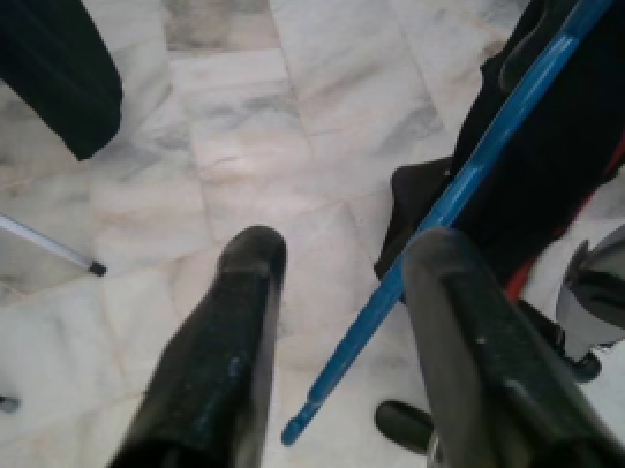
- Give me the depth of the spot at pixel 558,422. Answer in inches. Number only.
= 2.9
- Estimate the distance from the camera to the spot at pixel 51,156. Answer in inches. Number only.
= 40.4
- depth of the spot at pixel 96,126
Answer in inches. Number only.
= 31.5
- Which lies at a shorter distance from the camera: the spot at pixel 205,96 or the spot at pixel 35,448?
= spot at pixel 35,448
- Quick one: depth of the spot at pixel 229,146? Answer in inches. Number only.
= 39.1
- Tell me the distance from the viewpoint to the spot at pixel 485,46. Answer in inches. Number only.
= 41.0
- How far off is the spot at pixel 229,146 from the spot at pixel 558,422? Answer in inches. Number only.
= 39.0
